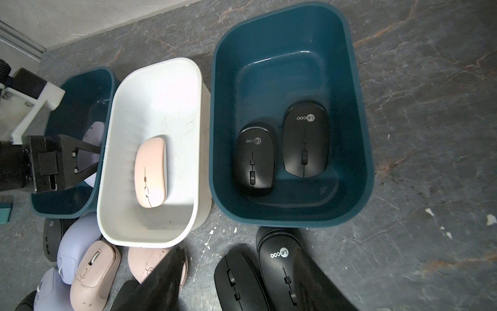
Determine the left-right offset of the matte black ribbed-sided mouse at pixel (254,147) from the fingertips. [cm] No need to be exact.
Right: 2 centimeters.
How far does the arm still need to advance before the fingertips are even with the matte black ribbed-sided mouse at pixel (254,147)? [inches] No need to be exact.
6 inches.
